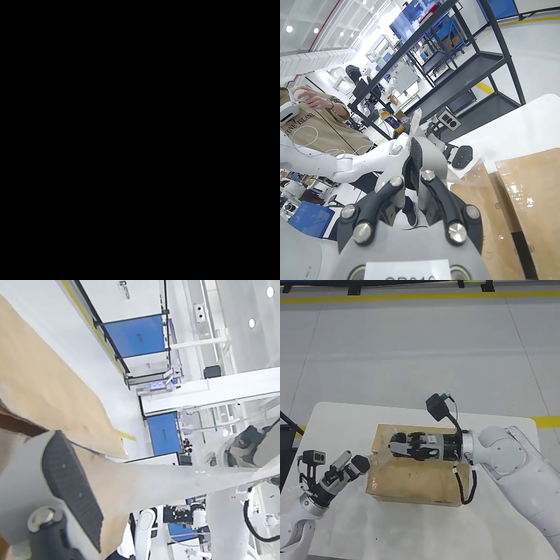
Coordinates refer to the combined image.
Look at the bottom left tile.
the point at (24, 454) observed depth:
0.10m
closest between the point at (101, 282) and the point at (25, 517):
the point at (25, 517)
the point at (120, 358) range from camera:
5.36m
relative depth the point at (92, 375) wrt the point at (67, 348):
0.74m
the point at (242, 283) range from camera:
6.73m
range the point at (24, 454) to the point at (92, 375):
3.62m
